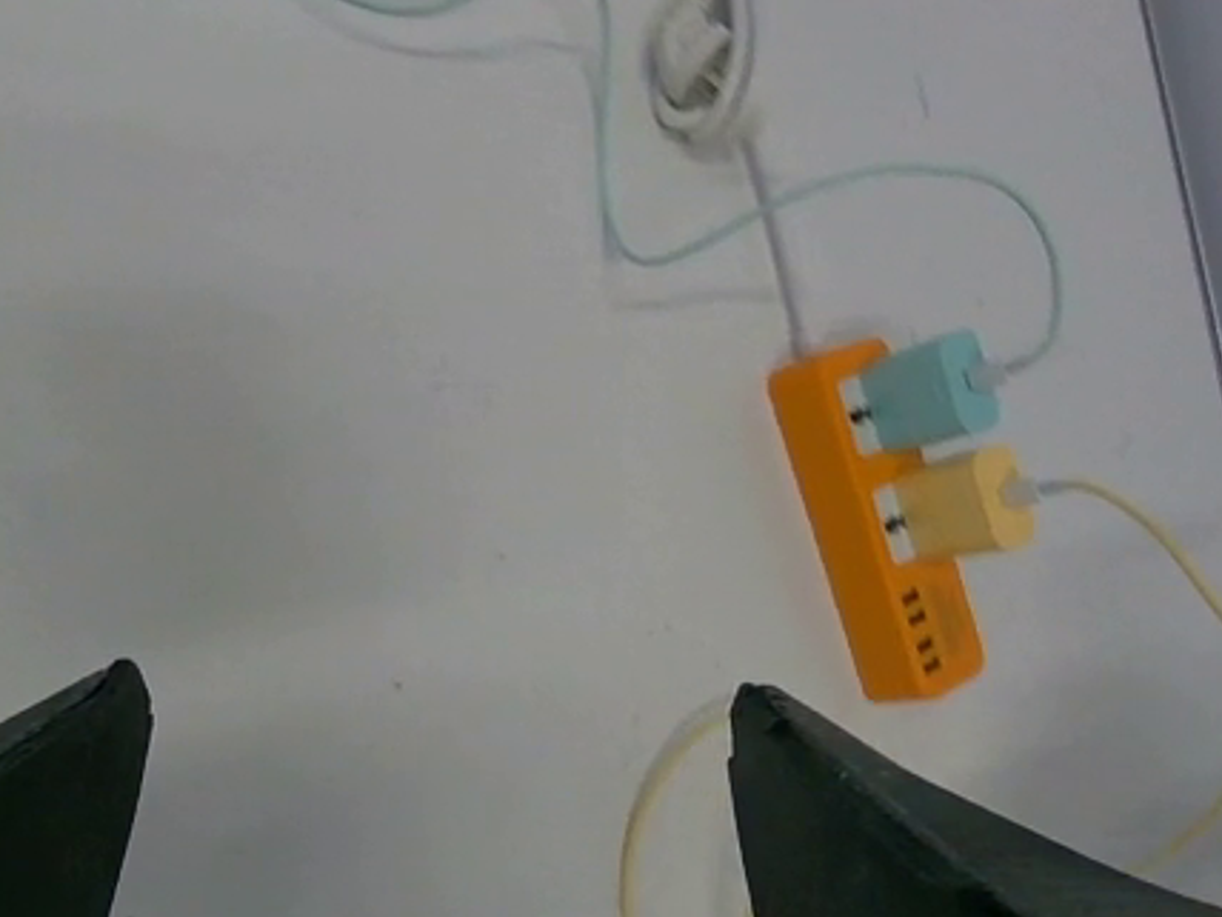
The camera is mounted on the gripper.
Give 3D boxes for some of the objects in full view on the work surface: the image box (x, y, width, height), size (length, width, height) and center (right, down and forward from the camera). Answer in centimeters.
1. orange power strip: [768, 340, 217, 360], [15.5, 4.9, 3.3], [11.3, 3.1, 51.3] cm

